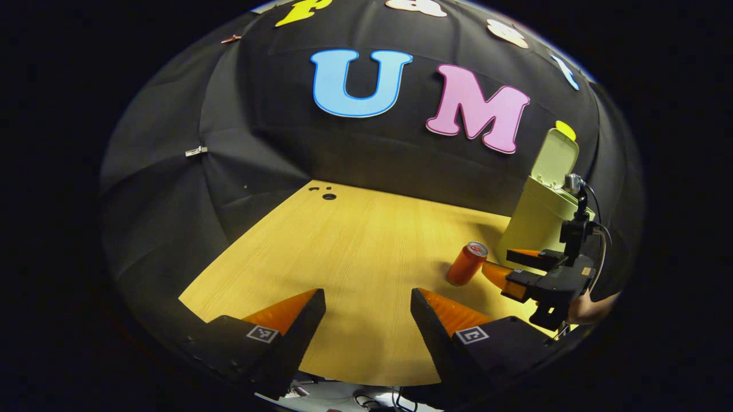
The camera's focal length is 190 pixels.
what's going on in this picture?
a fisheye view shows two orange-tipped gripper fingers over a wooden table, with another gripper by a red can and a pale green bin, and colorful letters on a black cloth behind.
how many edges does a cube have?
12 edges
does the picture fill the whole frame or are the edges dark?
the edges are dark, fisheye style
How far away from the viewer does the can at column 466, row 263 sit?
roughly 33.6 cm
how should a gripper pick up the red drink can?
grip its sides gently so it doesn't dent
